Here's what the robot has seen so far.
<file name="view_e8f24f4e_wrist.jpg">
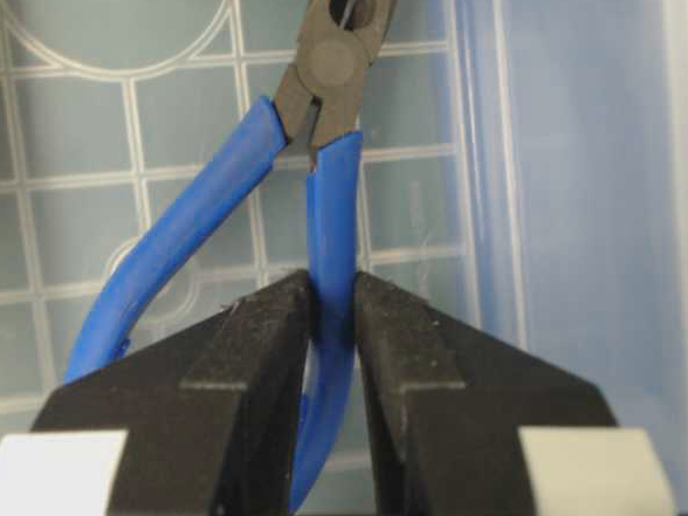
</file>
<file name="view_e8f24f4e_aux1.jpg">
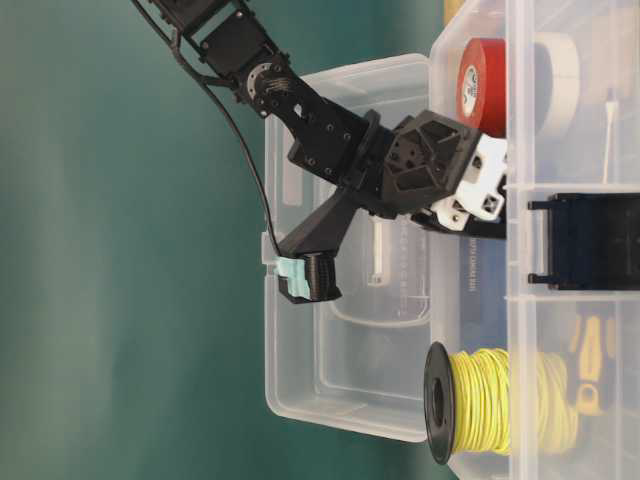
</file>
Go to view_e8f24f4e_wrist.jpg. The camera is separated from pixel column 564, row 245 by 19.2cm.
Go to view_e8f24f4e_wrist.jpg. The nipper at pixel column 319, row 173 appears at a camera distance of 13.8cm.
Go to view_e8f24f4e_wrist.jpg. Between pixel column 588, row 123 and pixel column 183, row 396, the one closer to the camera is pixel column 183, row 396.
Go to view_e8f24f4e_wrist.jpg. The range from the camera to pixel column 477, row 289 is 18.7cm.
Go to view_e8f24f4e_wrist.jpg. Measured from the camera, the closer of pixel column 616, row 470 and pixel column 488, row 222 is pixel column 616, row 470.
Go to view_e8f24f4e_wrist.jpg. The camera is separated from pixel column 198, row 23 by 17.8cm.
